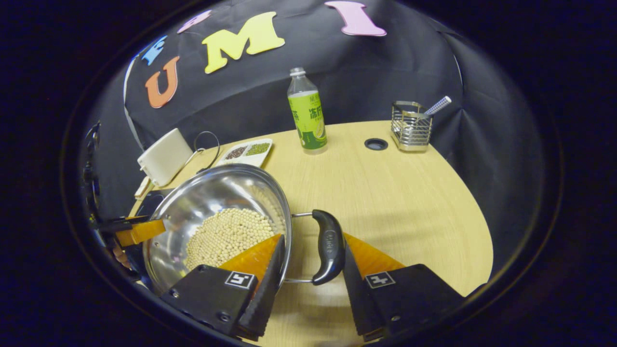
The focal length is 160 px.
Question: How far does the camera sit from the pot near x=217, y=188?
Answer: 227 millimeters

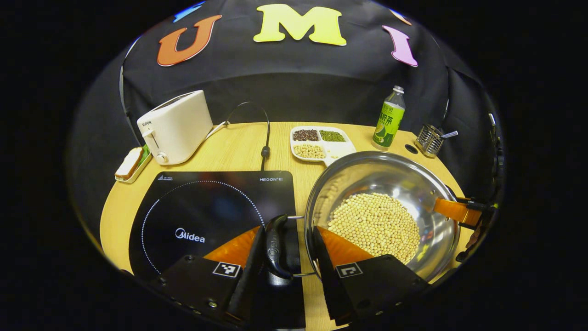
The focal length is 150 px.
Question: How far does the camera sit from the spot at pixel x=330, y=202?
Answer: 196 millimeters

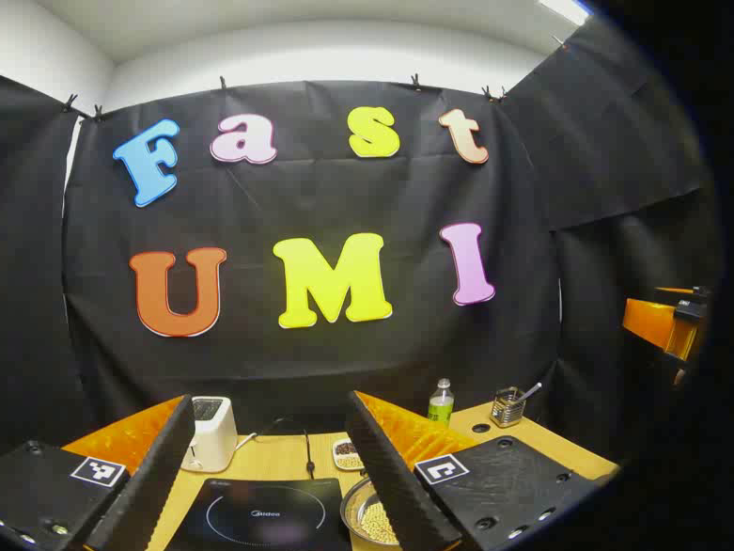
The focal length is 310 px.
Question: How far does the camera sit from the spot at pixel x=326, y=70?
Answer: 1229 millimeters

